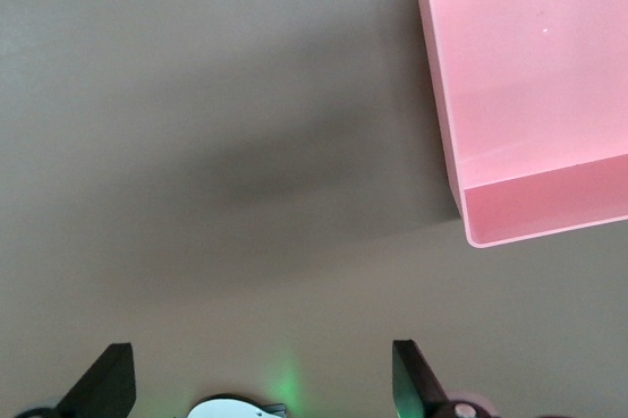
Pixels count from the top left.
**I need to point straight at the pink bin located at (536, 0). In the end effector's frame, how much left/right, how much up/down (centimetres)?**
Go 24.0 centimetres right and 20.4 centimetres up.

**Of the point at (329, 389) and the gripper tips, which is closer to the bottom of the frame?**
The point at (329, 389) is nearer the bottom of the frame than the gripper tips.

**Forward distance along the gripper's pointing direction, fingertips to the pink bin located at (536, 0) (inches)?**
Approx. 10.4 inches.

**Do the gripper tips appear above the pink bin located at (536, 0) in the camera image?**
No.

